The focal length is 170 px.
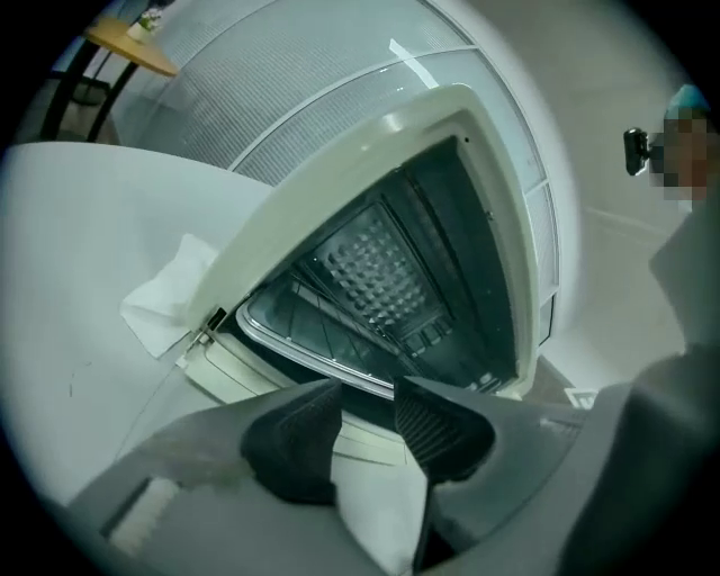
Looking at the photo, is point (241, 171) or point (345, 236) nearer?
point (345, 236)

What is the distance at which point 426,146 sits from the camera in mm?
70

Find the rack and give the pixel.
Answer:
[325,324]

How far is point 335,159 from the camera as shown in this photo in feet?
0.215

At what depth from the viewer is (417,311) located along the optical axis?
1.300 feet

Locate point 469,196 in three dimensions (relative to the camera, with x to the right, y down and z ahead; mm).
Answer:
(73, -65, 97)

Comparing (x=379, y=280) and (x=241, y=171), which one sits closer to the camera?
(x=379, y=280)

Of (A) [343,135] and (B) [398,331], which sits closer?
(A) [343,135]

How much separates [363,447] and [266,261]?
223 mm

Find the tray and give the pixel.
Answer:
(294,351)

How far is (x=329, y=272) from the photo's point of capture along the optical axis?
33.7 centimetres

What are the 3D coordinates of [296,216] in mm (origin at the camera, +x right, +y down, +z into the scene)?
(-33, -36, 75)

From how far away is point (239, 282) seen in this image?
87mm

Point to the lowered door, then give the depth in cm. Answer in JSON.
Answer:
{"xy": [378, 448], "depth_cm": 17.4}

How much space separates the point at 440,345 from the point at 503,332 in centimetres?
17.4

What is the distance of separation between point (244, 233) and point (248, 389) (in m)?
0.114

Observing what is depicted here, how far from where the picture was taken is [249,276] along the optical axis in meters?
0.087

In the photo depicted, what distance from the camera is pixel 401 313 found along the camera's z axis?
39.5cm

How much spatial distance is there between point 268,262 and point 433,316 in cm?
38.4

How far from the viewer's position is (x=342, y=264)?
33.3cm
